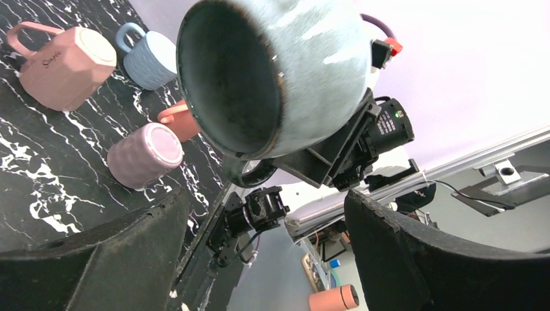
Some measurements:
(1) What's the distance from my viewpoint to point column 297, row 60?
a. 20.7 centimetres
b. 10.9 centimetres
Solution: b
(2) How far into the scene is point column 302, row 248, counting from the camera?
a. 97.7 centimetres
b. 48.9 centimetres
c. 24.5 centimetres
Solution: a
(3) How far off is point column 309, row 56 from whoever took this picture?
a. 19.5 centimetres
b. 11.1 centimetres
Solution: b
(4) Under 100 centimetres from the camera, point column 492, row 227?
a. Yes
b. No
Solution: b
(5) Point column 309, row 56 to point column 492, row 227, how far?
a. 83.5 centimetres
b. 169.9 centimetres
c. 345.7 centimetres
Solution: c
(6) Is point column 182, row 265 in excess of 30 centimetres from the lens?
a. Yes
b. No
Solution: a
